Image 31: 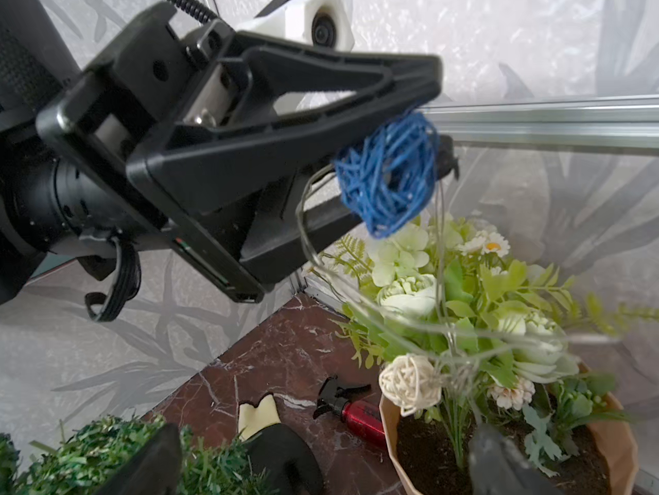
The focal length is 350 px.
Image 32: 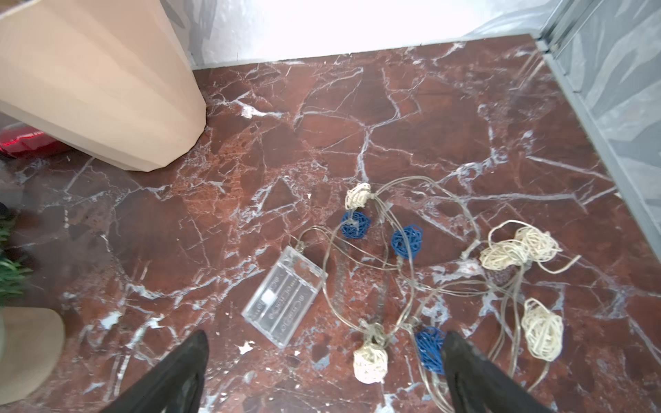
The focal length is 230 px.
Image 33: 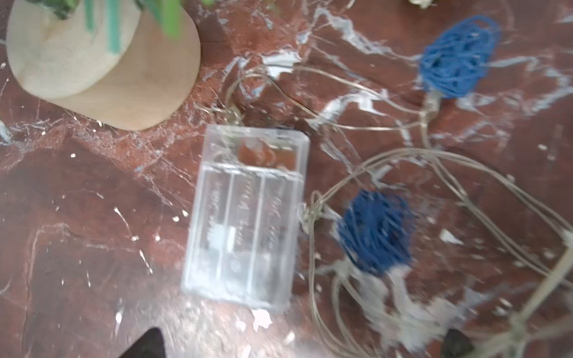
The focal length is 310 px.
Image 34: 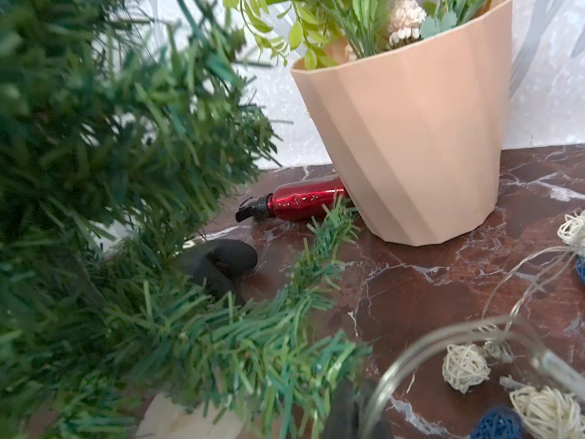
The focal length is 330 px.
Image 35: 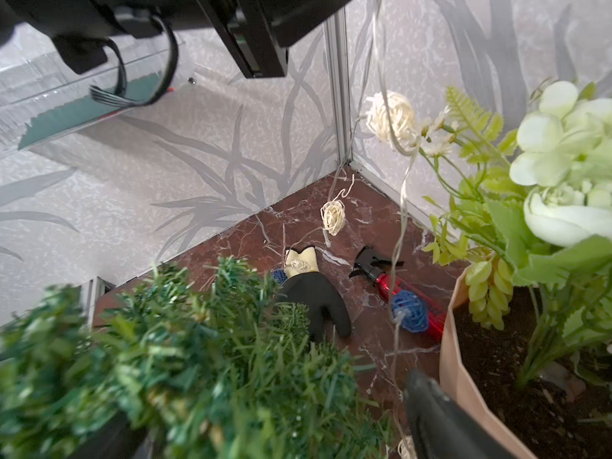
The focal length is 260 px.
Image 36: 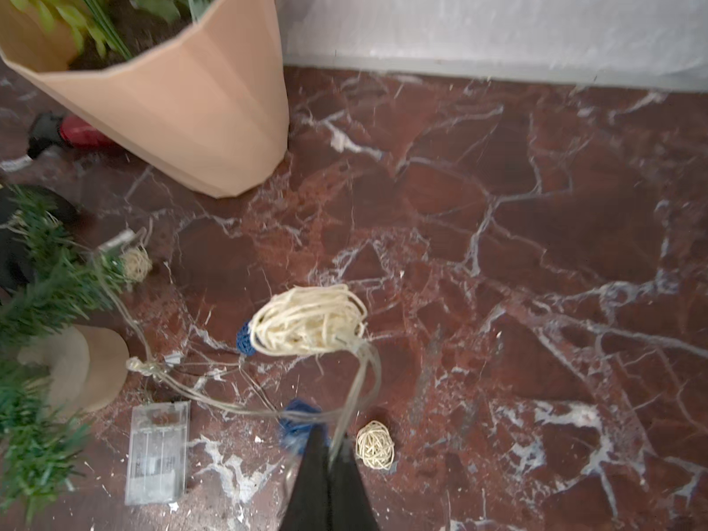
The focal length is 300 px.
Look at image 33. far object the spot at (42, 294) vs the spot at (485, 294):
The spot at (42, 294)
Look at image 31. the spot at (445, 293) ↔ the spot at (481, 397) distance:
12.3 cm
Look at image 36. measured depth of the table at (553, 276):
30.7 cm
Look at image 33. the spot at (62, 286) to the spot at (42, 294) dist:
1.5 cm
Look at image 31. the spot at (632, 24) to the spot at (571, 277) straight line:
22.6 cm
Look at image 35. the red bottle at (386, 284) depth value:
43.2 cm
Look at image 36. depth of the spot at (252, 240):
32.8 cm
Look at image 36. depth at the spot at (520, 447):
27.0 cm
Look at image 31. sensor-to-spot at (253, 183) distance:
10.0 cm
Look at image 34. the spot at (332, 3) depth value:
28.6 cm
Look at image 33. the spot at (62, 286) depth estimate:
19.2 cm
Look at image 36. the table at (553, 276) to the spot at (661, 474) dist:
16.2 cm
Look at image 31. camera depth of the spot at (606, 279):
35.8 cm
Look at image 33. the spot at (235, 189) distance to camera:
15.3 cm
